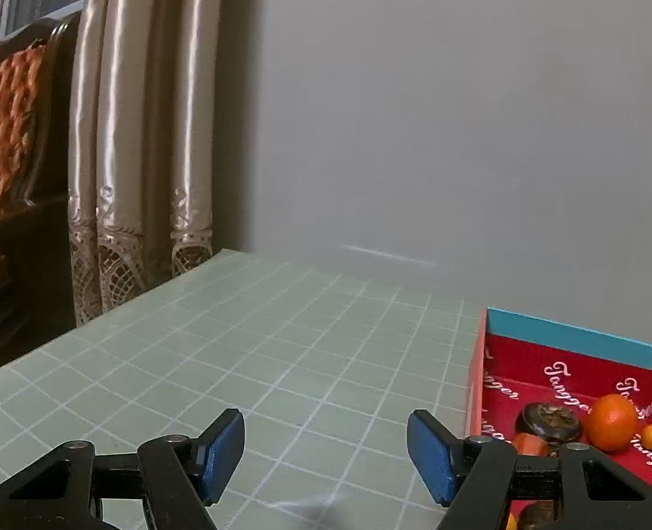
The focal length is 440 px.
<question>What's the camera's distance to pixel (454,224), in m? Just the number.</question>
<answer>0.538</answer>
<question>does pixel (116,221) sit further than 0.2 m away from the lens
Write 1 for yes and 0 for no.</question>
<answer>1</answer>
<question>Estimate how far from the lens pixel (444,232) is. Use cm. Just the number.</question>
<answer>54.5</answer>
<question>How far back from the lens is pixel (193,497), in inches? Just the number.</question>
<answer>2.8</answer>
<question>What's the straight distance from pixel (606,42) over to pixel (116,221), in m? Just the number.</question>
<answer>0.655</answer>
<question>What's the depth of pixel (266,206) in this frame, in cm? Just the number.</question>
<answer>63.4</answer>
